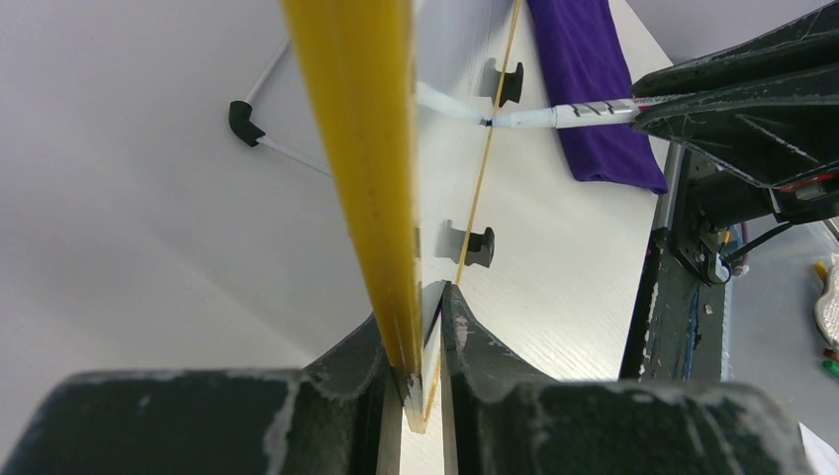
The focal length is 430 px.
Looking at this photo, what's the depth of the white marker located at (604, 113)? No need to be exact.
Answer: 189 mm.
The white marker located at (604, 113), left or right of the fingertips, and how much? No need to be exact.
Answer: Right 81 mm.
